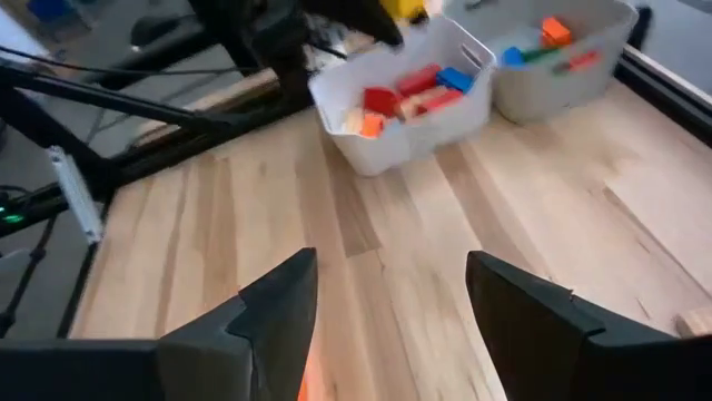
Which side of the fingers is the red block seen at (x=418, y=81) on, and how far over (cm)?
Right 6.6cm
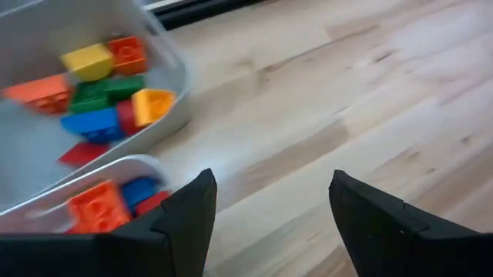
Which side of the fingers is the long blue block seen at (x=93, y=124) on, and how far over (cm)?
Left 15.5cm
